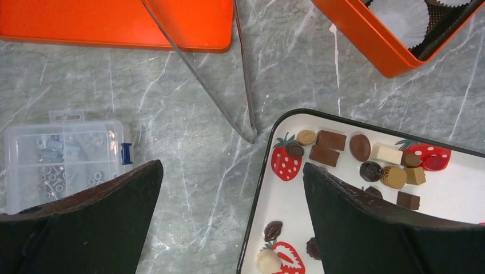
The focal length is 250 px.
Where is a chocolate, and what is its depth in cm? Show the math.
Pixel: (359, 144)
Opposite edges: (357, 134), (363, 161)
Span in pixels = sqrt((363 - 357)**2 + (161 - 134)**2) = 28 px
Actual span ~ 3.7 cm
Distance = focal length * actual span / span in pixels = 250 * 3.7 / 28 = 33.0 cm
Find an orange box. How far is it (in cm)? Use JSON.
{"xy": [348, 12], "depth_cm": 31.0}
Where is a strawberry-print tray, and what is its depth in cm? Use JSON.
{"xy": [452, 191], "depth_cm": 34.3}
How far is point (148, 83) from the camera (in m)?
0.338
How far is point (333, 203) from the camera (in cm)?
10.1
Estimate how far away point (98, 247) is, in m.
0.085
